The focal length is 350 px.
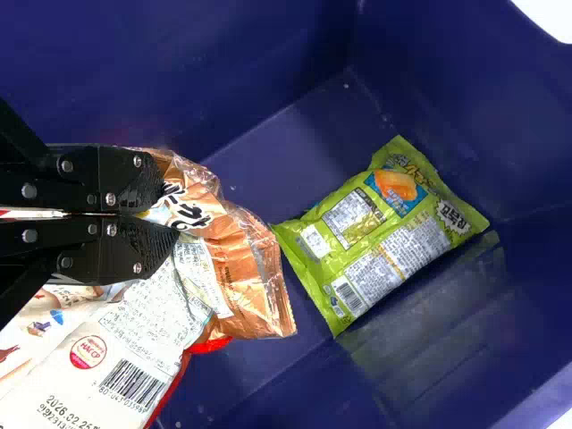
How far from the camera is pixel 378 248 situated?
0.26 meters

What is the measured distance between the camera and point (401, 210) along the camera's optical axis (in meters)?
0.26

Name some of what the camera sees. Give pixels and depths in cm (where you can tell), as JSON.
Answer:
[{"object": "white bag", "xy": [116, 357]}, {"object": "orange-brown snack bag", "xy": [246, 277]}, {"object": "green snack bag", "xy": [384, 232], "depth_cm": 25.9}, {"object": "purple crate", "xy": [295, 44]}]

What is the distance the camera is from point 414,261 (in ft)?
0.84

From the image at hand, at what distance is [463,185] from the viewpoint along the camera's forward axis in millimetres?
272

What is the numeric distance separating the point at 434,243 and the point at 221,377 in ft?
0.63

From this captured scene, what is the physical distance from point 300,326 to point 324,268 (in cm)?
5.4

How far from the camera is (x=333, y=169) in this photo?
0.967 feet

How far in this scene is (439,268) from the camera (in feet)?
0.85

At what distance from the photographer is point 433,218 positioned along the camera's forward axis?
0.26 metres

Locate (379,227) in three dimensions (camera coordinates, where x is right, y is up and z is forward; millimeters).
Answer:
(66, -11, 260)

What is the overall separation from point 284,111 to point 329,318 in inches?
6.95

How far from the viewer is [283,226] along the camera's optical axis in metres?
0.28

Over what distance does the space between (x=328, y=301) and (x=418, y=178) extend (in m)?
0.12

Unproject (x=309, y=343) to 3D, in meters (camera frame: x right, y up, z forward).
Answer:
(0.015, -0.103, 0.274)
